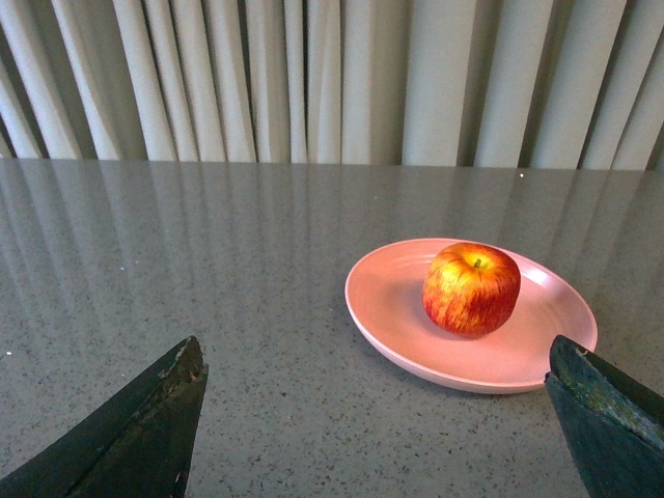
open gripper how much for the apple in cm? Digits only. 6.7
Ranking the plate and the apple by distance from the camera, which comes out farther? plate
